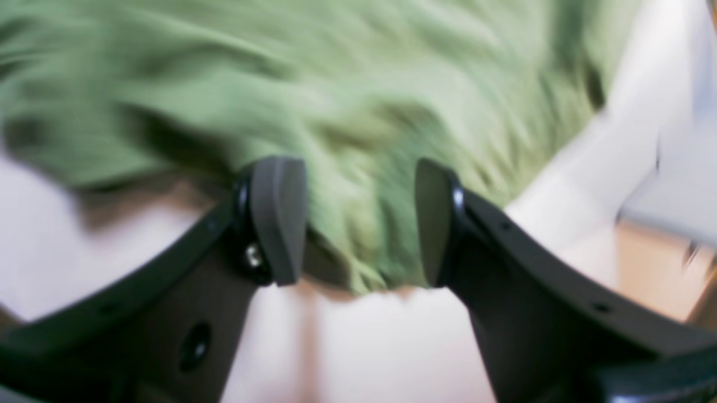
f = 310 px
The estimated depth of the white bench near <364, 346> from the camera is 28.1 centimetres.
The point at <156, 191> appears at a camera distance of 16.4 centimetres.
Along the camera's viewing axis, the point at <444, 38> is 20.9 centimetres out.
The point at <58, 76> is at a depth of 12.5 centimetres.
